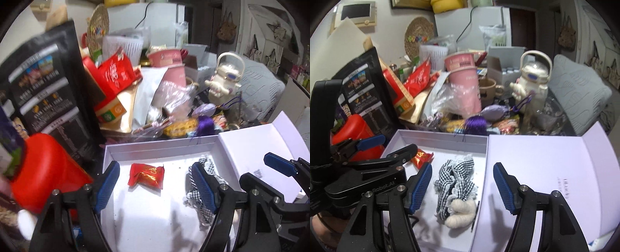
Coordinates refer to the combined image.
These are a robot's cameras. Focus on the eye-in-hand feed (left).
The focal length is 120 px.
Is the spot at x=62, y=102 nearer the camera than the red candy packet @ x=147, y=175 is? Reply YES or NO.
YES
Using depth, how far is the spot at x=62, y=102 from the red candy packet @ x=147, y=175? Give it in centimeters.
17.4 centimeters
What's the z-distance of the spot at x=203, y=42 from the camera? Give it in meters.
2.278 meters
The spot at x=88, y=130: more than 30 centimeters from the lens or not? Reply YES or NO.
NO
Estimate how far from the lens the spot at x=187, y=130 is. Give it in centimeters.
22.1 centimeters
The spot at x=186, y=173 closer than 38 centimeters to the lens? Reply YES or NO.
YES
